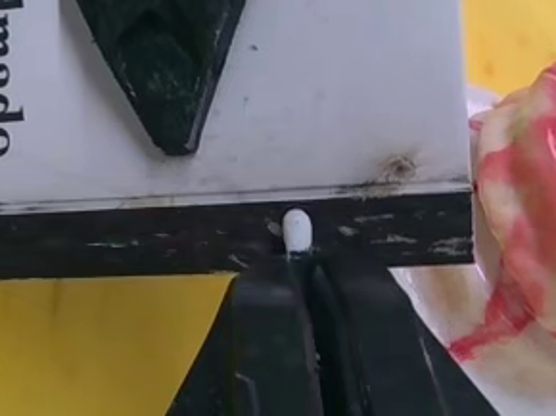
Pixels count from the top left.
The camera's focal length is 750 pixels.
Given 10 cm, is the point at [286, 342] nearer the camera than that? Reply YES or NO. Answer: YES.
Compare the depth of the match at [296, 229] and the point at [510, 340]. Which is farther? Answer: The point at [510, 340].
As seen in the photo, which lies farther from the camera: the point at [309, 392] or the point at [470, 234]? Answer: The point at [470, 234].
What's the camera depth reading for the matchbox at [346, 29]? Answer: 11.1 cm.
Is the distance from the camera to the point at [436, 77] greater than the distance to the point at [367, 393]? Reply YES or NO. Answer: YES.
camera to the point at [37, 114] distance pls Answer: 11.8 cm.
Give an estimate of the distance between the match at [296, 229] and the matchbox at [346, 29]. Answer: 3.1 cm.
